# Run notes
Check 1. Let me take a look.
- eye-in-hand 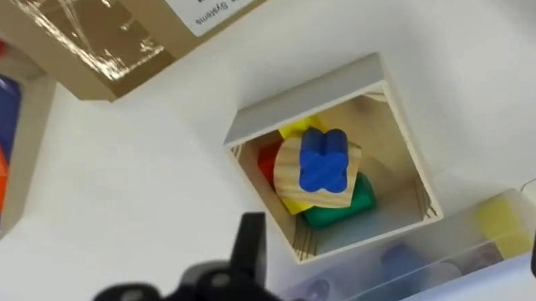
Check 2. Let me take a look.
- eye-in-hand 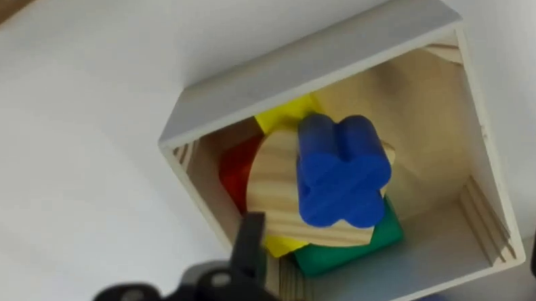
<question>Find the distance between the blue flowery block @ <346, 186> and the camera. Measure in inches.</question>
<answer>about 8.0 inches</answer>
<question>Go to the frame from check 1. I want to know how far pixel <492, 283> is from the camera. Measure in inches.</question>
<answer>about 13.6 inches</answer>
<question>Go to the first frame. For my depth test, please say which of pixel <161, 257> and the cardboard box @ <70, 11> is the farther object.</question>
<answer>pixel <161, 257></answer>
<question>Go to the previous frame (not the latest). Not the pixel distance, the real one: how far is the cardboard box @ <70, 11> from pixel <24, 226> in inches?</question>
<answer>about 11.2 inches</answer>
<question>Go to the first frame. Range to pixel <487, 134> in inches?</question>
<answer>about 16.4 inches</answer>
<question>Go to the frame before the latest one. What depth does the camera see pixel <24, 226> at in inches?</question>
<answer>about 20.8 inches</answer>
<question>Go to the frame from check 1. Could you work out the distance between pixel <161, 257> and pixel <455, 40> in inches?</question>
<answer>about 13.9 inches</answer>
